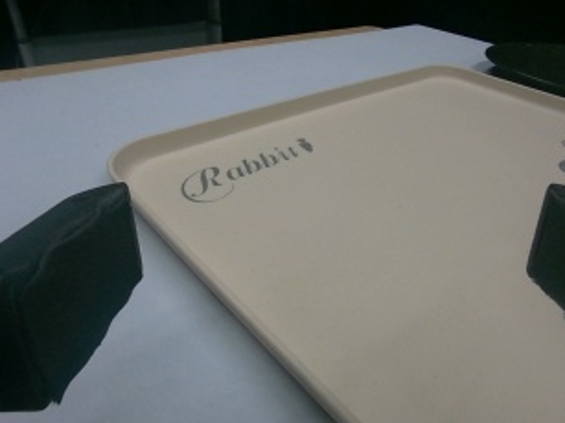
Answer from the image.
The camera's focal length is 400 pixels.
farther from camera (the point at <61, 13> vs the point at <179, 203>): the point at <61, 13>
distance from camera to the point at <553, 265>: 7.1 centimeters
closer to camera (the point at <69, 221> vs the point at <356, 148>): the point at <69, 221>
measured distance the point at <438, 48> to the point at <52, 175>: 52.0 centimeters
the point at <69, 221> to the point at <356, 148> straight line: 23.3 centimeters
the point at <52, 175> camera range: 23.6 centimeters
real distance the point at <179, 203> to the point at <61, 13>: 163.7 centimeters
lens-to-point at <438, 48> distance: 55.4 centimeters
